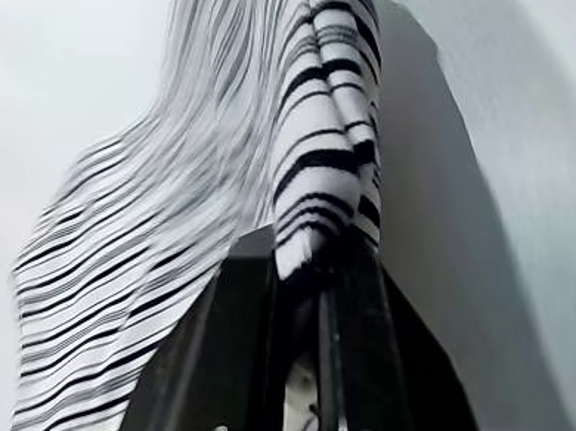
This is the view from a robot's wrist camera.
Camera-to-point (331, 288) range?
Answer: It's roughly 6.6 centimeters from the lens.
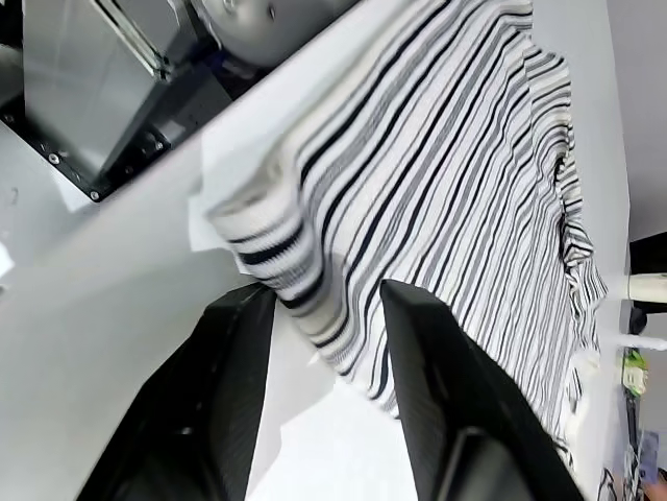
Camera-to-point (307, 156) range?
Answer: It's roughly 10.1 centimeters from the lens.
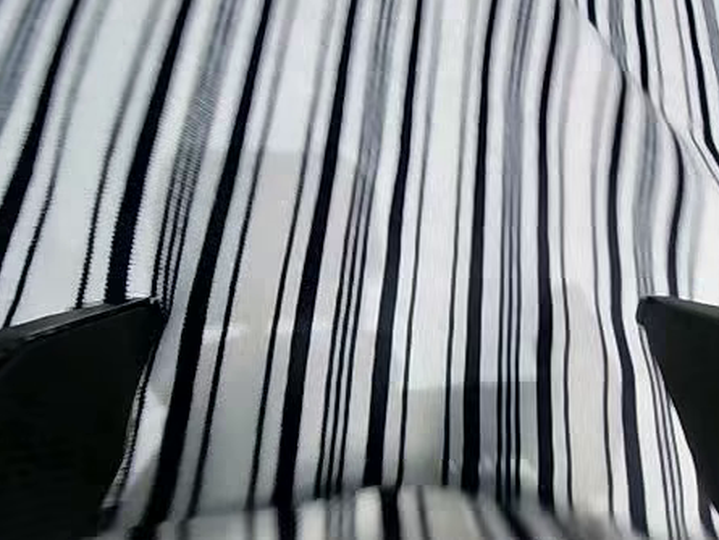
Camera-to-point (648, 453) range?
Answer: It's roughly 12.3 centimeters from the lens.
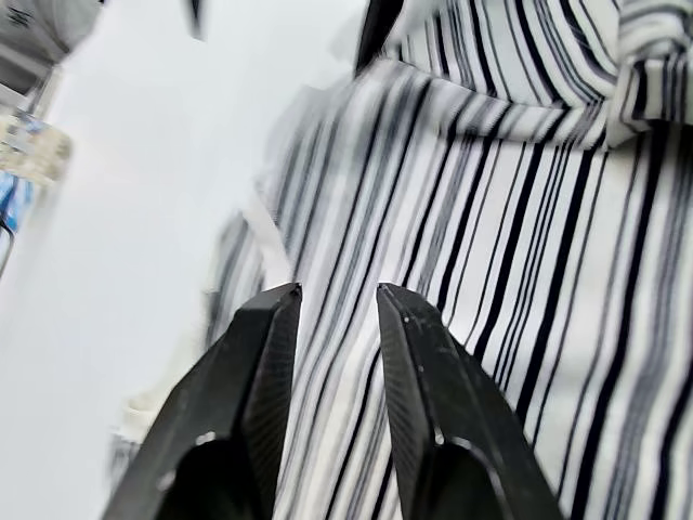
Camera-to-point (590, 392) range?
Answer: It's roughly 10.7 centimeters from the lens.
